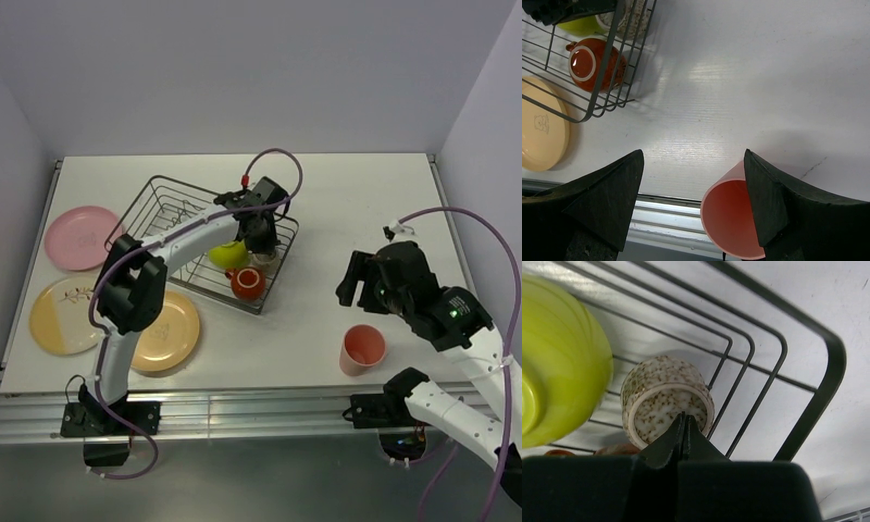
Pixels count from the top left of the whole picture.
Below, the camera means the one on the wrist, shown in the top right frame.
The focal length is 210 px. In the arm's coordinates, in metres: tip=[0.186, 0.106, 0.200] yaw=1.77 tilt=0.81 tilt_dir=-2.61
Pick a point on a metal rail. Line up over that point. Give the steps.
Metal rail: pixel (663, 217)
Going straight down, the gripper lands at: (739, 127)
Error right in the picture ≈ -0.136 m
Error up in the picture ≈ -0.173 m
Picture right, in the arm's axes = (cos(yaw), sin(yaw)) = (cos(1.77), sin(1.77)) = (-0.198, 0.980)
Picture up, in the arm's axes = (-sin(yaw), cos(yaw)) = (-0.980, -0.198)
Move = error right × picture right + error up × picture up = -0.136 × (-0.198, 0.980) + (-0.173) × (-0.980, -0.198) = (0.196, -0.099) m
Goal = tip + move = (0.186, 0.106) + (0.196, -0.099) = (0.382, 0.007) m
Length of the move = √(0.196² + (-0.099)²) = 0.220 m
Lined up already (within 0.02 m)? 0.220 ≥ 0.02, so no
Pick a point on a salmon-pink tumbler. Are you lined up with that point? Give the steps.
Salmon-pink tumbler: pixel (734, 217)
Going straight down, the gripper lands at: (739, 127)
Error right in the picture ≈ 0.010 m (measured parallel to the ground, though from here the point appears left of the landing spot)
Error up in the picture ≈ -0.104 m
Picture right, in the arm's axes = (cos(yaw), sin(yaw)) = (cos(1.77), sin(1.77)) = (-0.198, 0.980)
Picture up, in the arm's axes = (-sin(yaw), cos(yaw)) = (-0.980, -0.198)
Move = error right × picture right + error up × picture up = 0.010 × (-0.198, 0.980) + (-0.104) × (-0.980, -0.198) = (0.100, 0.030) m
Goal = tip + move = (0.186, 0.106) + (0.100, 0.030) = (0.286, 0.136) m
Length of the move = √(0.100² + 0.030²) = 0.104 m
Lined up (within 0.02 m)? 0.104 ≥ 0.02, so no
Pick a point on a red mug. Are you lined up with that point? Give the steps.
Red mug: pixel (592, 65)
Going straight down, the gripper lands at: (739, 127)
Error right in the picture ≈ -0.192 m
Error up in the picture ≈ 0.091 m
Picture right, in the arm's axes = (cos(yaw), sin(yaw)) = (cos(1.77), sin(1.77)) = (-0.198, 0.980)
Picture up, in the arm's axes = (-sin(yaw), cos(yaw)) = (-0.980, -0.198)
Move = error right × picture right + error up × picture up = -0.192 × (-0.198, 0.980) + 0.091 × (-0.980, -0.198) = (-0.051, -0.206) m
Goal = tip + move = (0.186, 0.106) + (-0.051, -0.206) = (0.135, -0.100) m
Length of the move = √((-0.051)² + (-0.206)²) = 0.212 m
Lined up (within 0.02 m)? 0.212 ≥ 0.02, so no
